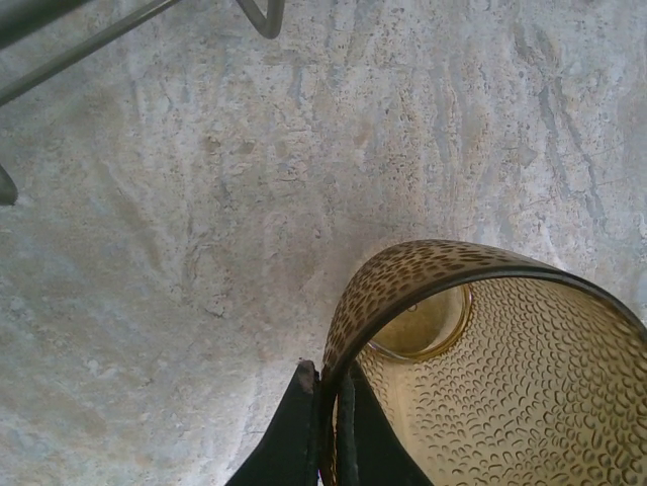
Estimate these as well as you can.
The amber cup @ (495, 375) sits 13 centimeters from the camera.
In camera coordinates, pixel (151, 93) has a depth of 15 centimeters.
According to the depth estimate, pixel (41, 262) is 14 centimeters from the camera.
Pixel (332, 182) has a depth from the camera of 16 centimeters.
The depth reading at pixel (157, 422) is 15 centimeters.
